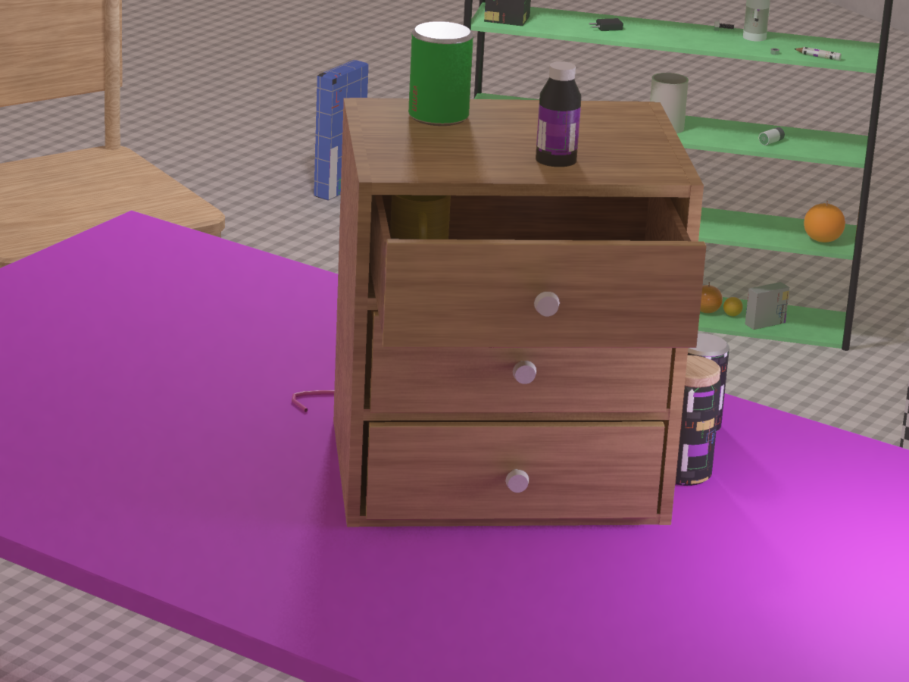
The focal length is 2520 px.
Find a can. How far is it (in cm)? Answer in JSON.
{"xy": [440, 73], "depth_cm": 301.1}
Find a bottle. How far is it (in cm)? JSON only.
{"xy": [559, 117], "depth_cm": 290.9}
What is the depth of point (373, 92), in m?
6.366
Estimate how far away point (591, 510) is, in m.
3.054
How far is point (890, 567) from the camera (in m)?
3.016
